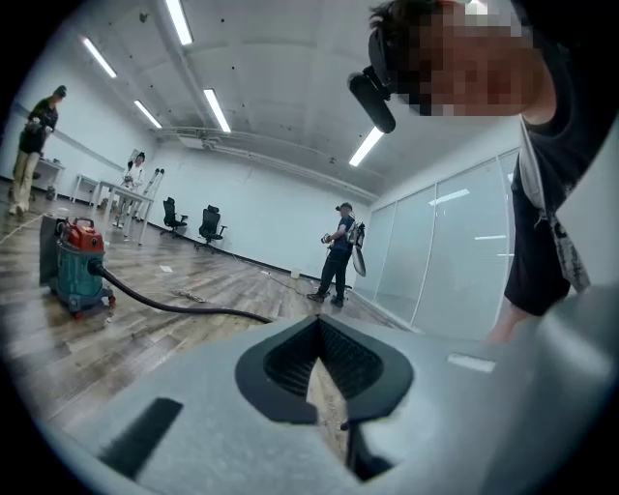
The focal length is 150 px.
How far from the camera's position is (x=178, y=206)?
3370mm

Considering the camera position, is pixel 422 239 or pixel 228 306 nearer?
pixel 228 306

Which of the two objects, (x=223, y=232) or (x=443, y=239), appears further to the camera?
(x=223, y=232)

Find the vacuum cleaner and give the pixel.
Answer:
[74,267]

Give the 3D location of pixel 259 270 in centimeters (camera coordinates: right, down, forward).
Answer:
(-119.8, 49.9, 314.8)

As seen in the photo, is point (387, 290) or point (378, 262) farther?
point (378, 262)

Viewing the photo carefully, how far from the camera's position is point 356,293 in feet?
12.206

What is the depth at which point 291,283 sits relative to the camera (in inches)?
113.67

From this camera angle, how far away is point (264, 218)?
382.1 cm

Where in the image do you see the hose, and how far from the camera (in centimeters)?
(184, 307), 80.8 centimeters

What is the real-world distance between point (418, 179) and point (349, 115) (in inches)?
78.38

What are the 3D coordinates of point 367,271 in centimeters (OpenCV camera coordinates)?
(136.1, 59.1, 357.9)

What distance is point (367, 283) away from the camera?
3.385m

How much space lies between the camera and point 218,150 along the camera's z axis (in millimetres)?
3350

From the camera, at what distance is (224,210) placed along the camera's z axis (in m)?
3.652

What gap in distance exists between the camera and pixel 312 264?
157.33 inches

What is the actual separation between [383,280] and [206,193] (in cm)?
510.1

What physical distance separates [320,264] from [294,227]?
48.75 inches

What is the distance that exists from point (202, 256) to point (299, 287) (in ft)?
6.639
